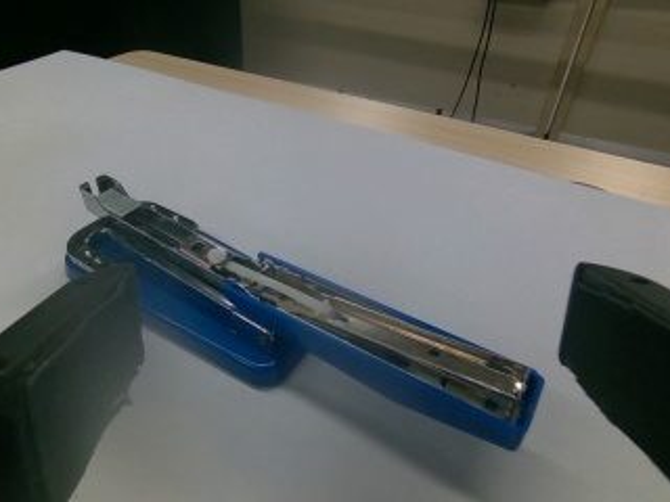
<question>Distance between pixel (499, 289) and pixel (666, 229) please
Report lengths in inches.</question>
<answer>4.6 inches</answer>
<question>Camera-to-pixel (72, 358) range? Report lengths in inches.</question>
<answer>2.5 inches</answer>
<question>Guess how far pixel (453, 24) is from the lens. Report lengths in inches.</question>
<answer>50.0 inches</answer>
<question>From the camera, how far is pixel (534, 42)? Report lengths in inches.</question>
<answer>48.5 inches</answer>
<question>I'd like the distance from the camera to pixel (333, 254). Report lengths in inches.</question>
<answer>9.3 inches</answer>
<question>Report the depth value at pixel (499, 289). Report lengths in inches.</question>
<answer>8.7 inches</answer>
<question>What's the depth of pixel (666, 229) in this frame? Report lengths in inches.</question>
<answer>10.2 inches</answer>
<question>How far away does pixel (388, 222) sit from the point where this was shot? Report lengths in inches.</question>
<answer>10.2 inches</answer>
